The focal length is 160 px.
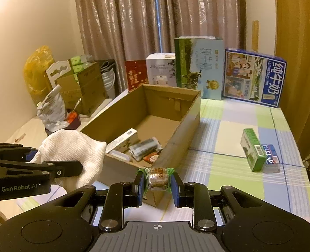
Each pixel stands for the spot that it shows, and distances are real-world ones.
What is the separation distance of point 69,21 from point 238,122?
6.978ft

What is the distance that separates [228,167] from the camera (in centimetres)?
39.4

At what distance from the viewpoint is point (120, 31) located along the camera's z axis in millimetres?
1530

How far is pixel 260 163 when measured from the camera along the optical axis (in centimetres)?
34.8

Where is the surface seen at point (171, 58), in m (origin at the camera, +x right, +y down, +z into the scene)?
(0.068, -0.291, 0.665)

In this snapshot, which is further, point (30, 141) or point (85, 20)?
point (85, 20)

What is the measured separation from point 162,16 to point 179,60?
0.99m

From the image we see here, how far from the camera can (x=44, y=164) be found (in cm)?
13.3

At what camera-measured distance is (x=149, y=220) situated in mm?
300

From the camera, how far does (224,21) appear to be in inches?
47.09

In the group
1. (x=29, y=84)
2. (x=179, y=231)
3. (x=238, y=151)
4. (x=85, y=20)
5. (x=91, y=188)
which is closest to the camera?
(x=179, y=231)

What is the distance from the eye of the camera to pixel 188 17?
4.192ft

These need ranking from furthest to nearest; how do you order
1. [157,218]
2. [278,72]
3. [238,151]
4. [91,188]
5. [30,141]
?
1. [30,141]
2. [278,72]
3. [238,151]
4. [157,218]
5. [91,188]

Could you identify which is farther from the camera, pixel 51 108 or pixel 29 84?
pixel 29 84

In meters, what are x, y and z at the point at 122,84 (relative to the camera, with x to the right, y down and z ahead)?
(-0.373, -0.482, 1.843)

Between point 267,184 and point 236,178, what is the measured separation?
3.57 inches

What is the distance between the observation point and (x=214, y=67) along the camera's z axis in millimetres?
616

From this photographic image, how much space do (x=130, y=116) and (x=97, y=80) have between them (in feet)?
3.55

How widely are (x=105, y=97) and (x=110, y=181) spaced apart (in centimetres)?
138.5

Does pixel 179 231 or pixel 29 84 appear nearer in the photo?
pixel 179 231

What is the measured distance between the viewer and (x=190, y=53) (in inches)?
24.29

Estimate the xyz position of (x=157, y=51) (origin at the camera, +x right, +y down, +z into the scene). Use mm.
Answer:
(28, -749, 1544)

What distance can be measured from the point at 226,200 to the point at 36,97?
6.060 ft
